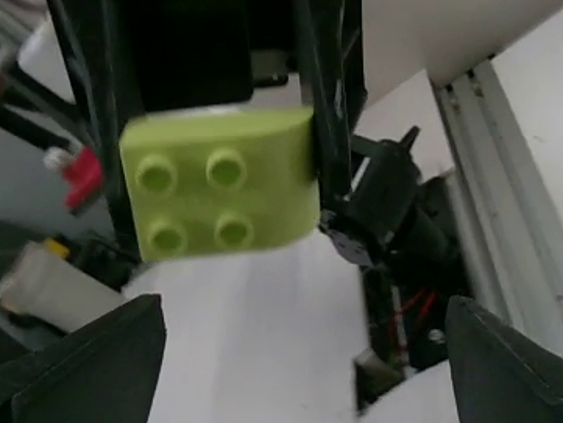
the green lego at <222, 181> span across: 1.8 in
